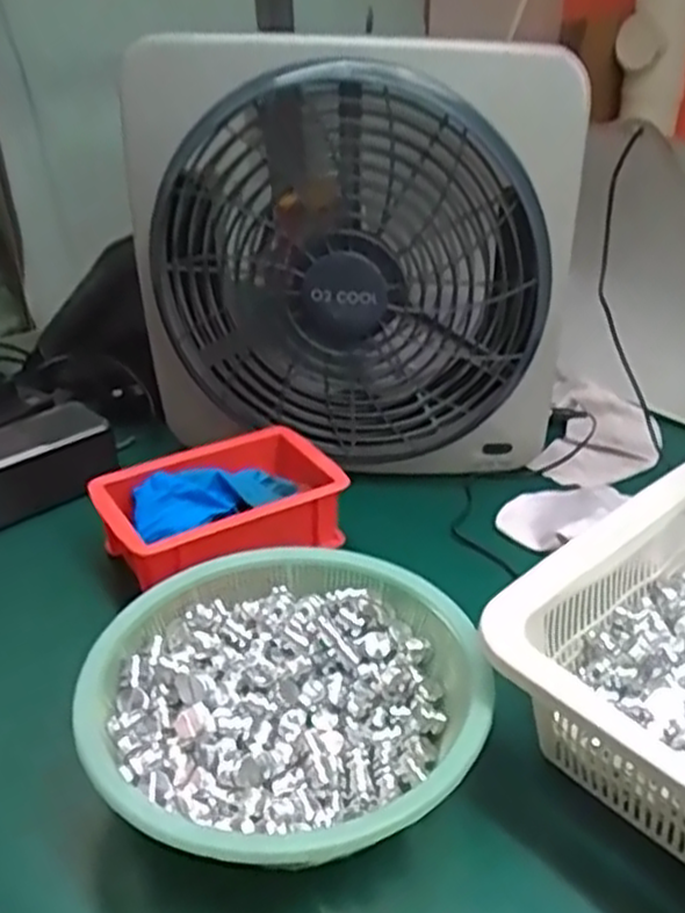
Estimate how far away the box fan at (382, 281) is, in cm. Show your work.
Opposite edges: (134, 254), (572, 254)
Real size: about 30.7 cm
Size in the image = 572 - 134 = 438 px
Focal length: about 820 px
Distance from the camera = focal length * real size / size in the image = 820 * 30.7 / 438 = 57.5 cm
